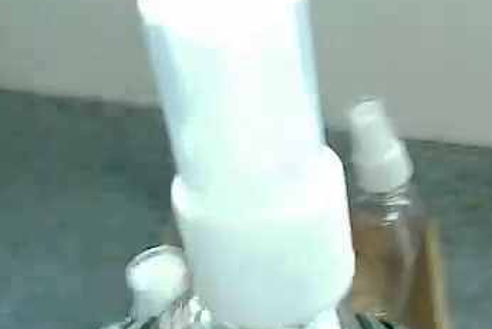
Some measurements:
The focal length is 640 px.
length of the white cap at (383, 165) (cm) = 4.4
the white cap at (383, 165) camera range (cm) = 28.6
the white cap at (383, 165) breadth (cm) = 2.1
